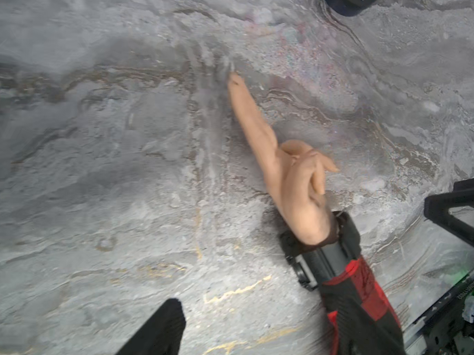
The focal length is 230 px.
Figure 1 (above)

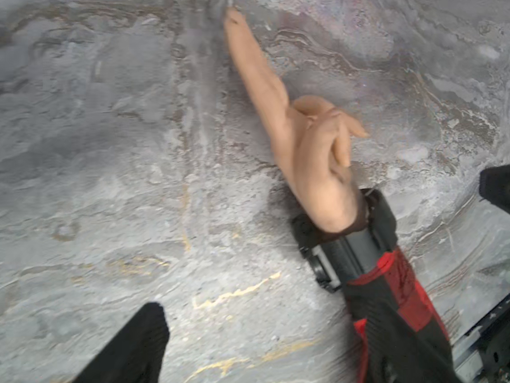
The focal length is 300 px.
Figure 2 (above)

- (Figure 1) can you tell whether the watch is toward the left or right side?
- Right.
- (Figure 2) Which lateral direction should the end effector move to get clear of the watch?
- Left.
